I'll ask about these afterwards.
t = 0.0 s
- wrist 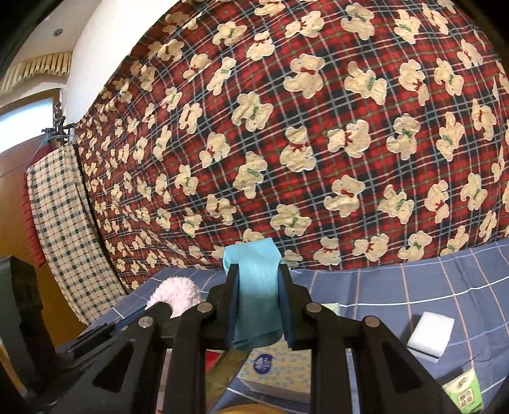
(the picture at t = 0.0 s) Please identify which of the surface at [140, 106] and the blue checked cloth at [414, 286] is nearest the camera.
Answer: The nearer one is the blue checked cloth at [414, 286].
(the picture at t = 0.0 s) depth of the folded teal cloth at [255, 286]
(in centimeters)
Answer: Close to 10.5 centimetres.
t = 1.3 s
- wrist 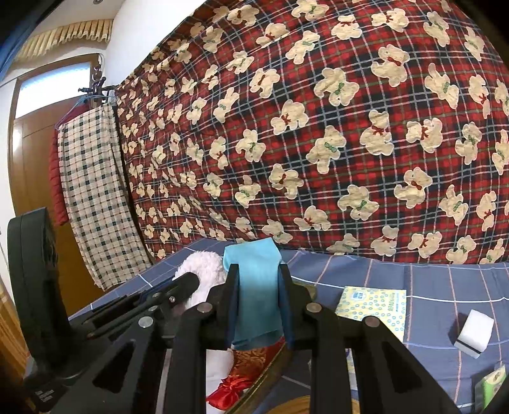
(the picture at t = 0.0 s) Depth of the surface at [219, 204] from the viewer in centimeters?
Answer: 39.7 centimetres or so.
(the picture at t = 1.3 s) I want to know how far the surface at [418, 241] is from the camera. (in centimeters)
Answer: The depth is 27.9 centimetres.
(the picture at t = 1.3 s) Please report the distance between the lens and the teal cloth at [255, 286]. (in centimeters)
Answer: Close to 10.4 centimetres.
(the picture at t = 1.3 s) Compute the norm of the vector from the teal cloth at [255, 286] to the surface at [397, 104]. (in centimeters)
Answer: My estimate is 32.3 centimetres.
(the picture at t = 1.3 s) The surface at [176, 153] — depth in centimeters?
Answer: Roughly 53.8 centimetres.
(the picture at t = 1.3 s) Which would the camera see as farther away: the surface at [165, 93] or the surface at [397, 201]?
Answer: The surface at [165, 93] is farther.
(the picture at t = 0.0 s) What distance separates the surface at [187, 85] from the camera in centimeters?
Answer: That's 33.4 centimetres.
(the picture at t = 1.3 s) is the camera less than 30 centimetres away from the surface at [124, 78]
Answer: no
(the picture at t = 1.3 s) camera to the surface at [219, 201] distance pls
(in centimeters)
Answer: It's about 50.7 centimetres away.
